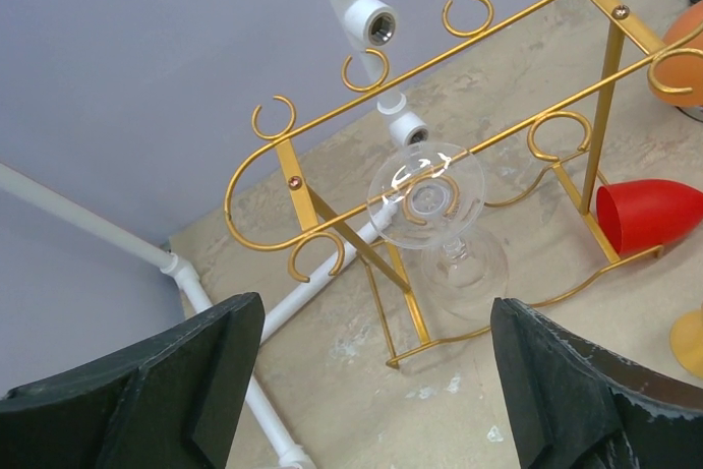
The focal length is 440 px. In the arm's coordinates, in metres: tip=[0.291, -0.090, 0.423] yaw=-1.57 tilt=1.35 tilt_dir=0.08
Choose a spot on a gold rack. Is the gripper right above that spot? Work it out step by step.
Gold rack: pixel (630, 28)
Going straight down, the gripper lands at: (501, 413)
Gap right in the picture ~ 0.131 m
Gap up in the picture ~ 0.180 m
Picture right, in the arm's axes = (cos(yaw), sin(yaw)) = (cos(-1.57), sin(-1.57)) = (0.001, -1.000)
Picture up, in the arm's axes = (-sin(yaw), cos(yaw)) = (1.000, 0.001)
Move = gap right * picture right + gap up * picture up = 0.131 * (0.001, -1.000) + 0.180 * (1.000, 0.001) = (0.180, -0.131) m
New position = tip + move = (0.291, -0.090) + (0.180, -0.131) = (0.471, -0.221) m
Length of the move = sqrt(0.180**2 + (-0.131)**2) = 0.223 m
Lined up (within 0.02 m)? 0.223 >= 0.02, so no
